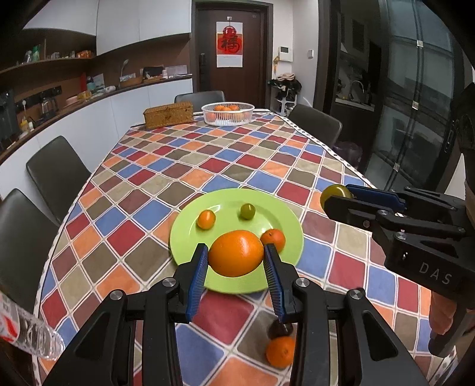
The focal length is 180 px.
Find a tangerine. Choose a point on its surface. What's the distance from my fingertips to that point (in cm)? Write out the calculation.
Where the fingertips would meet: pixel (235, 249), depth ≈ 13.1 cm
Tangerine: pixel (275, 237), depth ≈ 26.1 cm
Ahead = object depth - fingertip depth = 26.1 - 13.1 = 13.0 cm
Right of the fingertips ≈ 5.8 cm
Down from the fingertips ≈ 1.8 cm
Total distance = √(ahead² + right² + down²) = √(13.0² + 5.8² + 1.8²) = 14.3 cm
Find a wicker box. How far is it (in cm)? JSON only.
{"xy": [168, 114], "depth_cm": 78.6}
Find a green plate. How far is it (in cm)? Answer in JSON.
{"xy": [279, 208], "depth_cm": 33.6}
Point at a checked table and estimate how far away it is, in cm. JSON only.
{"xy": [208, 166], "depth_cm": 48.9}
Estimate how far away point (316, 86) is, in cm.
148.7
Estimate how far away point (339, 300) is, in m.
0.067
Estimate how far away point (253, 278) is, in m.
0.233
